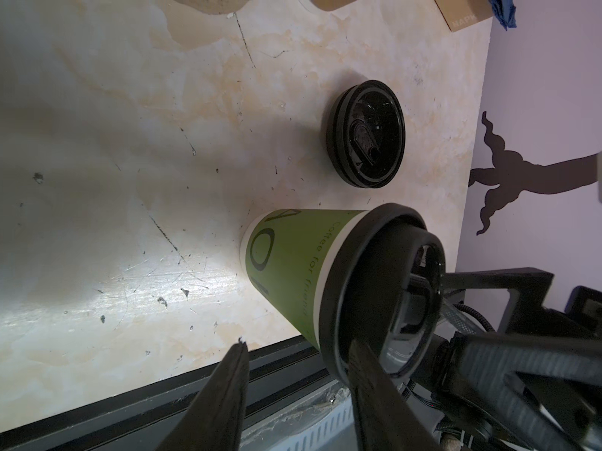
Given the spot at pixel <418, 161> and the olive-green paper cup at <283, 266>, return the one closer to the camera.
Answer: The olive-green paper cup at <283, 266>
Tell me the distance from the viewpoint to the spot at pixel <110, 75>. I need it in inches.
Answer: Approx. 5.1 in
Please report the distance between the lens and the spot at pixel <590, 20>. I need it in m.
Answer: Approx. 0.459 m
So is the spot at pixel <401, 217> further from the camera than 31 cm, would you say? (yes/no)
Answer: No
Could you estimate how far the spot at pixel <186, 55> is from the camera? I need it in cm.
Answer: Approx. 15.1 cm
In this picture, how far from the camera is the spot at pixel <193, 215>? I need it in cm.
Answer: Approx. 16.9 cm
